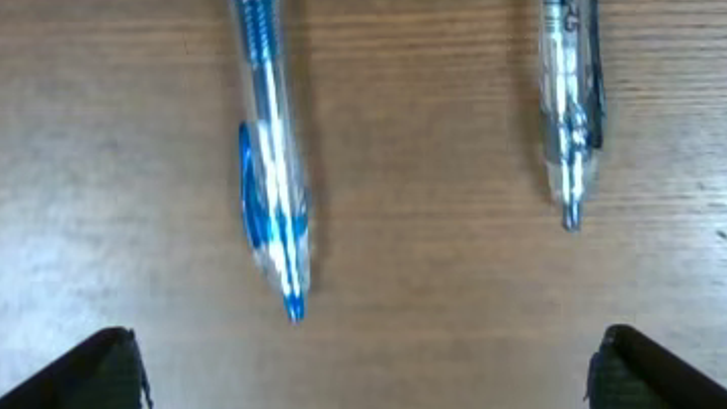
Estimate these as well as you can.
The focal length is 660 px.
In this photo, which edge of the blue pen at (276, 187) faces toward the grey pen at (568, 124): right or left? right
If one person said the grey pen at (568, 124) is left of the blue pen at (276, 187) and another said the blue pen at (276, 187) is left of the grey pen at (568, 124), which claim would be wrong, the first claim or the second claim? the first claim
